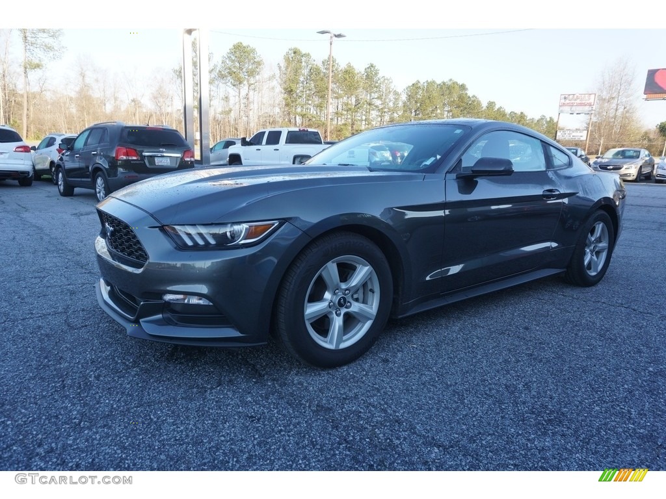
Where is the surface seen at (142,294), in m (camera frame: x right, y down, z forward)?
(-0.96, 0.22, 2.27)

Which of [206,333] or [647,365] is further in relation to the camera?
[647,365]

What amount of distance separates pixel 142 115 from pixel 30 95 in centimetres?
1810

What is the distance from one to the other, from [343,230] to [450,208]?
81 centimetres

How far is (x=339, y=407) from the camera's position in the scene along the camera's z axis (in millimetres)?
2195

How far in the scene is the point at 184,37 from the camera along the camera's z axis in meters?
17.5

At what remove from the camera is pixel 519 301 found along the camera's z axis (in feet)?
12.6

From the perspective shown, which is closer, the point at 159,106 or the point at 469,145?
the point at 469,145

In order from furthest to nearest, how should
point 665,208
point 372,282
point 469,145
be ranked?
point 665,208 > point 469,145 > point 372,282

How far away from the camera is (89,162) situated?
31.0 feet

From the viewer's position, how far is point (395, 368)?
2.59 metres

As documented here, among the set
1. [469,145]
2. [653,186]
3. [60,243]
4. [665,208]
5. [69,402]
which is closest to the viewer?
[69,402]

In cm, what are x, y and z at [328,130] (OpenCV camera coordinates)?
(-38, -929, 3525)

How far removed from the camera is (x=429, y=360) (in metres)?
2.70

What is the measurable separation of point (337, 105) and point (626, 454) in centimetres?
5616

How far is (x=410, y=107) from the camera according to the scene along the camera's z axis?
221 ft

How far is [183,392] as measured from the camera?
229 centimetres

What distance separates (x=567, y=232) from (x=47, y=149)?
1545cm

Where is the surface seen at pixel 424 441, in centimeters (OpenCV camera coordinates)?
(39, 83, 196)

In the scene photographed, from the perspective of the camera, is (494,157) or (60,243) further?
(60,243)

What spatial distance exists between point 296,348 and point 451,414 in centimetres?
83

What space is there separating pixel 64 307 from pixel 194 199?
72.2 inches

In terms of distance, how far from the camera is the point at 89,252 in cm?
512
